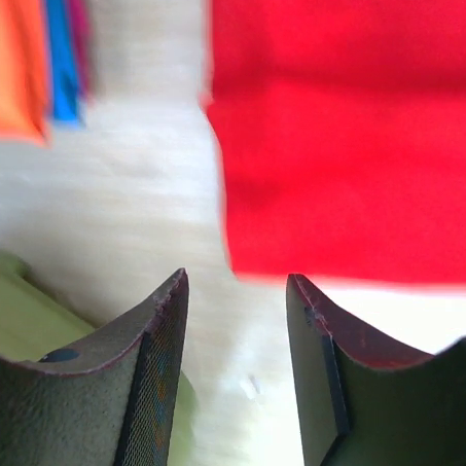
In order to align with the red fabric located at column 393, row 118, should the arm translate left or right?
Right.
how far away is the red fabric located at column 393, row 118 from the camera in this shot
Roughly 18.8 cm.
